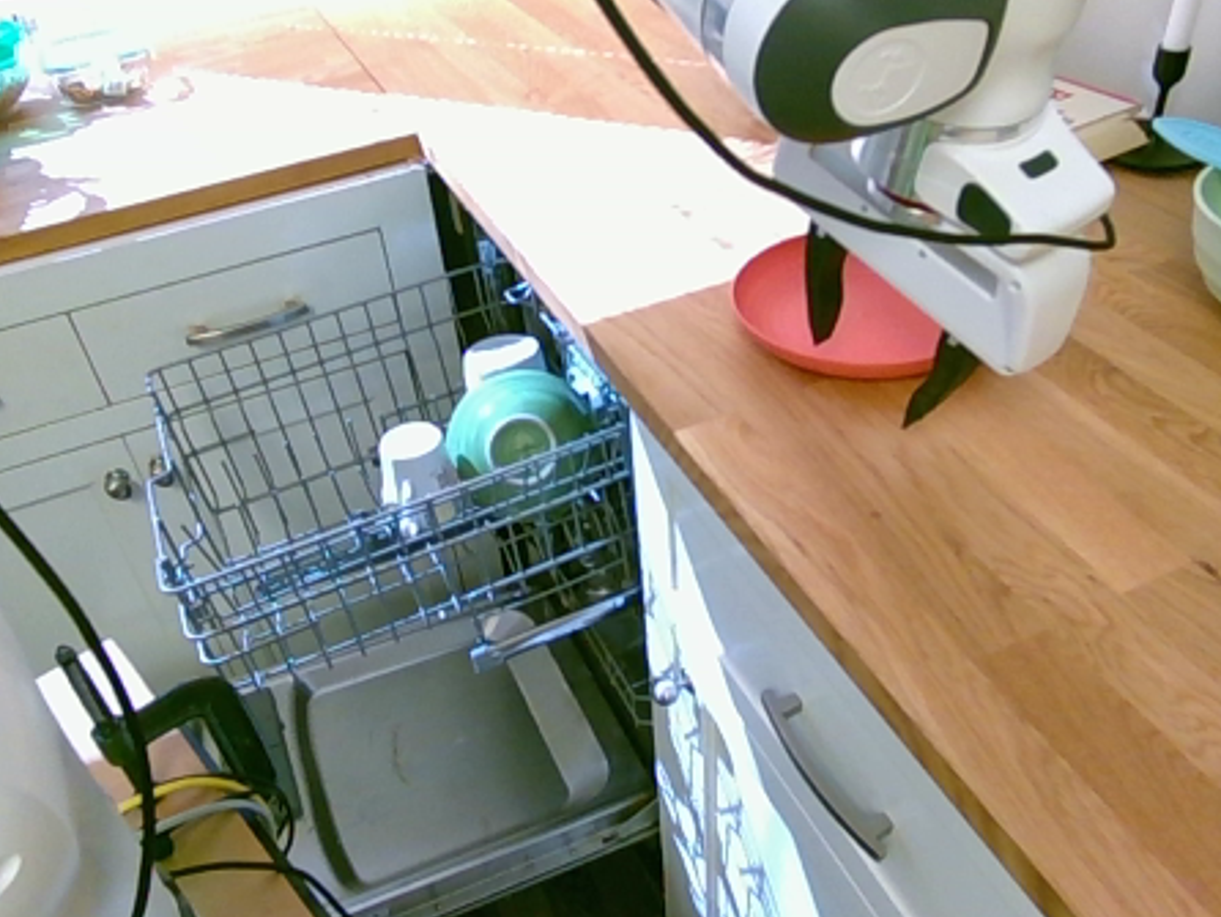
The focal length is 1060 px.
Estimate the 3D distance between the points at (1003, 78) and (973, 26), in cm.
6.3
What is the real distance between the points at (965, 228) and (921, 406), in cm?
14.5
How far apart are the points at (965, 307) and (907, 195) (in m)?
0.068
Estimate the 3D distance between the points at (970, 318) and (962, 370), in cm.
6.3
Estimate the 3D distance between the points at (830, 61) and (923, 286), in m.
0.198
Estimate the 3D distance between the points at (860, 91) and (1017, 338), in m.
0.174
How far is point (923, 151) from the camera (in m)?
0.506
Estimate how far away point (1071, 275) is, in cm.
51.7
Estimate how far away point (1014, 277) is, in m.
0.513
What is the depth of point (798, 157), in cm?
62.3
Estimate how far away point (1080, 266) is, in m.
0.518
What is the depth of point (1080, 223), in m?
0.498
